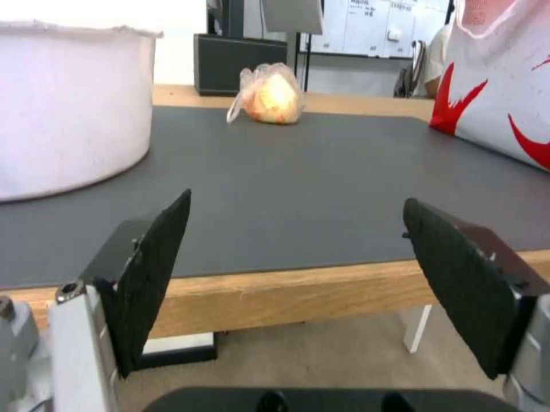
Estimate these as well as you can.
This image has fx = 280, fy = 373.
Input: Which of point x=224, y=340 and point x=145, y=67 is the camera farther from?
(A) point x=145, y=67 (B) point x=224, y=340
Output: B
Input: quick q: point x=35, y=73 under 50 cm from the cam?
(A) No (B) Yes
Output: B
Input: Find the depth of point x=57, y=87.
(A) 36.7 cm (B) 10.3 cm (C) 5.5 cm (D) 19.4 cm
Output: D
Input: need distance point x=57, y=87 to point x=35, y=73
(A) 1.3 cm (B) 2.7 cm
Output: A
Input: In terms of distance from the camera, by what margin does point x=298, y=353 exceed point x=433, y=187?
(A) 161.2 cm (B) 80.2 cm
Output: B
